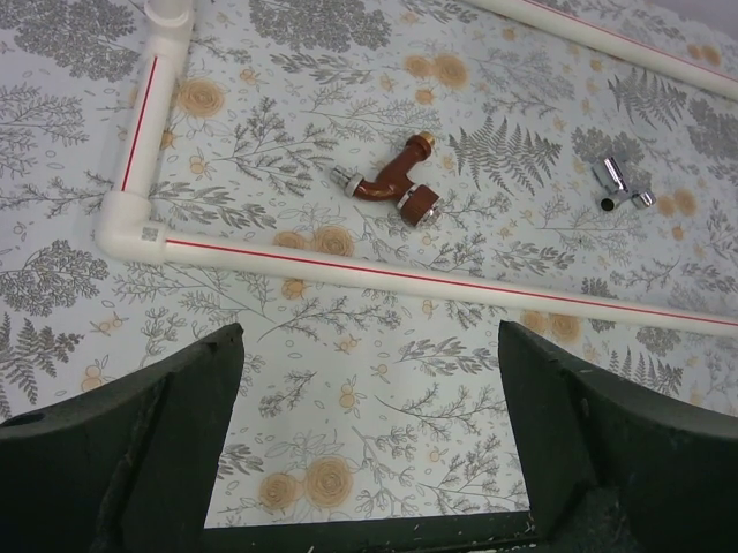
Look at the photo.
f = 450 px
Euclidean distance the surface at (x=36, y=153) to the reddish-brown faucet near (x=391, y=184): 29 cm
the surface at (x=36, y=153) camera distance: 35 cm
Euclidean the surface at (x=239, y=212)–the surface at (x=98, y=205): 11 cm
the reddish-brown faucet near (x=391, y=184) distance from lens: 42 cm
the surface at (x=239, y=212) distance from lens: 39 cm
